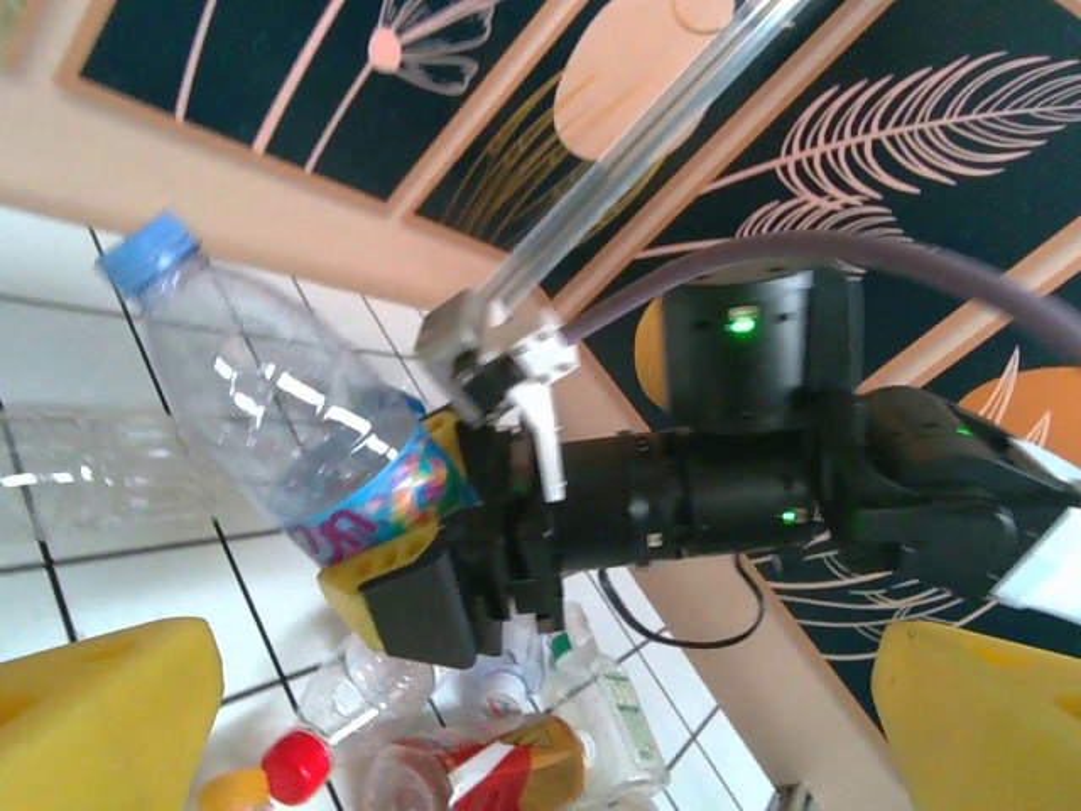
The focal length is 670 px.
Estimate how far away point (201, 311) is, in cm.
23.5
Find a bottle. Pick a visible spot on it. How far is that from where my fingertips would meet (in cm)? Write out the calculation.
Where the fingertips would meet: at (547, 652), depth ~ 9.4 cm
Bottle: at (272, 396), depth ~ 24.7 cm
Forward = object depth - fingertip depth = 24.7 - 9.4 = 15.3 cm
Right of the fingertips ~ -10.0 cm
Down from the fingertips ~ -3.9 cm
Straight-line distance = sqrt(forward**2 + right**2 + down**2) = sqrt(15.3**2 + (-10.0)**2 + (-3.9)**2) = 18.7 cm
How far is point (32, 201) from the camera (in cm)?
50.1
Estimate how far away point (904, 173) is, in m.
0.728
